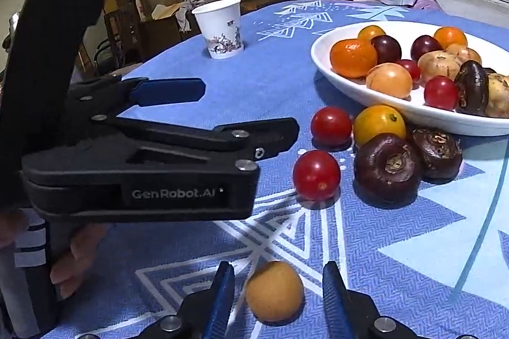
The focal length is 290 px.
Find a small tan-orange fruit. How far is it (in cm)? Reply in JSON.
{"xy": [274, 291], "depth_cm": 12.3}
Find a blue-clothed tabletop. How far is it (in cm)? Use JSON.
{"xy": [489, 276], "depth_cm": 12.4}
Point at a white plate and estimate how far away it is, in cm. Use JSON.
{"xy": [508, 123], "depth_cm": 15.3}
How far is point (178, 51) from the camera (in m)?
0.45
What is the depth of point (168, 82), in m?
0.18
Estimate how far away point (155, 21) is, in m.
1.36
